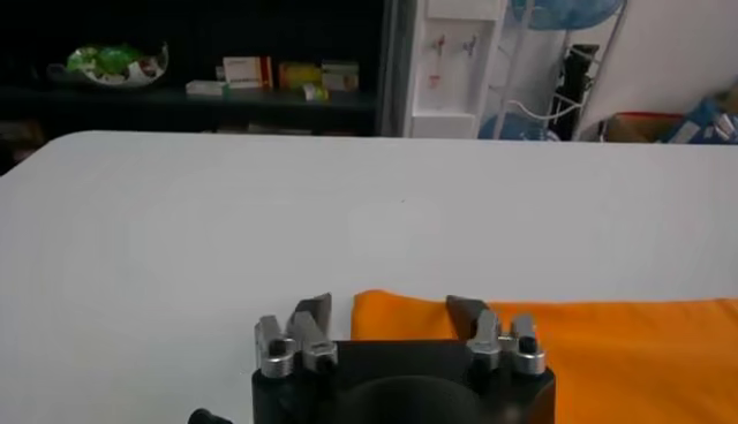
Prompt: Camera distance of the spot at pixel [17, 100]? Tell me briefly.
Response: 1266 mm.

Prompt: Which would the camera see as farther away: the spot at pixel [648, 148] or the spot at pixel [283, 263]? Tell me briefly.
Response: The spot at pixel [648, 148], I'd say.

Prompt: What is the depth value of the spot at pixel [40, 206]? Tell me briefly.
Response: Maybe 290 mm.

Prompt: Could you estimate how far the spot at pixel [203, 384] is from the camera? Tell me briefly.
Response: Around 187 mm.

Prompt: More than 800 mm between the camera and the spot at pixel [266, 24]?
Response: yes

